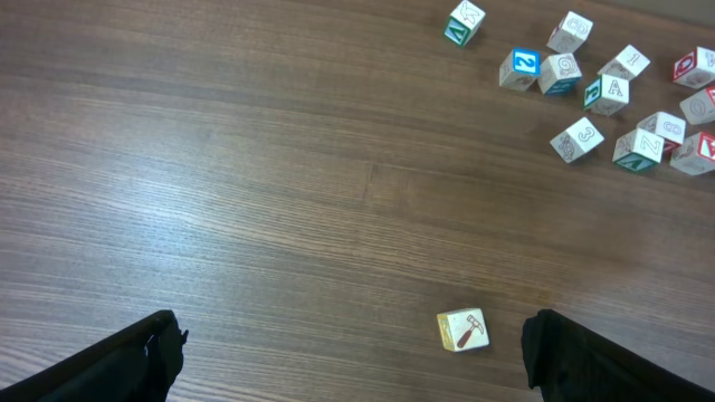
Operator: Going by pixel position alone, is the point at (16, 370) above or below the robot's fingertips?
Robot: The point at (16, 370) appears below the robot's fingertips in the frame.
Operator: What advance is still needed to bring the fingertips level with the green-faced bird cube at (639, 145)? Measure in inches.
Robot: 11.1 inches from the fingertips.
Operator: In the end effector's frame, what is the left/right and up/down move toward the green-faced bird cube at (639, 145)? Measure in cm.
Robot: Go 28.6 centimeters right and 3.7 centimeters down.
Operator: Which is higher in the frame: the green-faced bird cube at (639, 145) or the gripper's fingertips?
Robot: In the frame, the green-faced bird cube at (639, 145) appears higher than the gripper's fingertips.
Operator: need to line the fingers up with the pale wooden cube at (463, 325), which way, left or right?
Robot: Pretty sure it's right.
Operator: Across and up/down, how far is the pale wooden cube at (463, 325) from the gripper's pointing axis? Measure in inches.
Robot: Move 3.4 inches right and 5.9 inches down.
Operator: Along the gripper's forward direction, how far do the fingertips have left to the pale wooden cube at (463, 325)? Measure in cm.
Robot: 15.2 centimeters from the fingertips.
